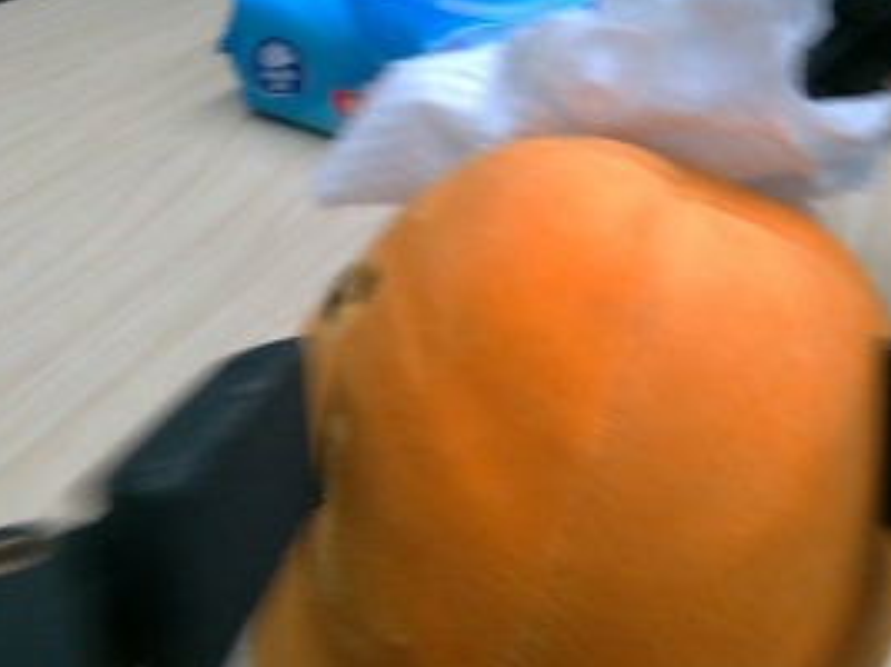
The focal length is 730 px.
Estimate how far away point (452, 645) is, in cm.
7.4
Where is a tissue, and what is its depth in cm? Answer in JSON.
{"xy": [662, 71], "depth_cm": 10.5}
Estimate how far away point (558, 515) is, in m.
0.073
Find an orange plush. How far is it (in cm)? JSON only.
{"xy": [592, 555], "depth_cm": 7.2}
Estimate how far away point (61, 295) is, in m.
0.263
